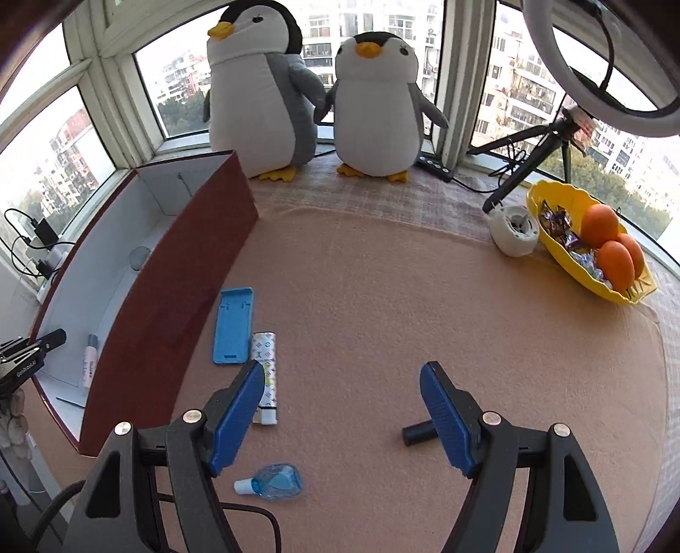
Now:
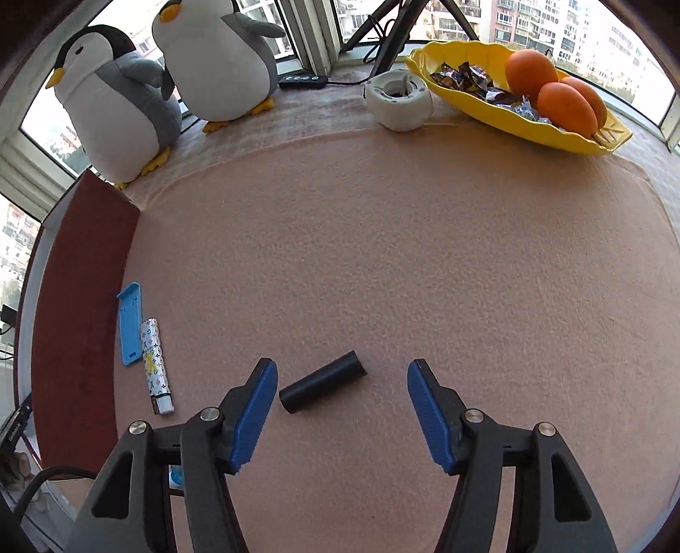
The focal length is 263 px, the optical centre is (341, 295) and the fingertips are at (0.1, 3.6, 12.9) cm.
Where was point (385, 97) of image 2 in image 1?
[511, 228]
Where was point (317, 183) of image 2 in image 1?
[446, 277]
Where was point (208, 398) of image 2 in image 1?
[322, 424]
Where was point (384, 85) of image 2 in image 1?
[511, 216]
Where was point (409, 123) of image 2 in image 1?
[517, 253]
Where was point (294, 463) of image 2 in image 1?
[390, 486]
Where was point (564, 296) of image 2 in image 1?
[578, 402]
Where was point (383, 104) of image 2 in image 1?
[507, 233]
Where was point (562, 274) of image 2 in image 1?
[580, 387]
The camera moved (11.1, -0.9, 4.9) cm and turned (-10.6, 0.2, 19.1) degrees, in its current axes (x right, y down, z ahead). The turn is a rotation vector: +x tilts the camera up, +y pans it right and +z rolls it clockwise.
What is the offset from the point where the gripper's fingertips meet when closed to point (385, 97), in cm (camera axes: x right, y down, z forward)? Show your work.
Match in image 1: (511, 228)
Lens distortion: too large to triangulate
Depth by eye: about 17.3 cm
Right of the camera: about 3.7 cm
Down from the camera: about -16.7 cm
Offset = (right, down, depth) - fingertips = (3.7, -16.7, 17.3) - (0.1, 3.6, 12.9) = (3.6, -20.3, 4.4) cm
Is that point where the fingertips would close? no
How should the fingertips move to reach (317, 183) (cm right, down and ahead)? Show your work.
Match in image 1: (446, 277)
Lens distortion: too large to triangulate
Depth by eye: about 20.2 cm
Right of the camera: about -2.0 cm
Down from the camera: about -9.2 cm
Offset = (right, down, depth) - fingertips = (-2.0, -9.2, 20.2) - (0.1, 3.6, 12.9) = (-2.1, -12.8, 7.3) cm
Is that point where the fingertips would close? no
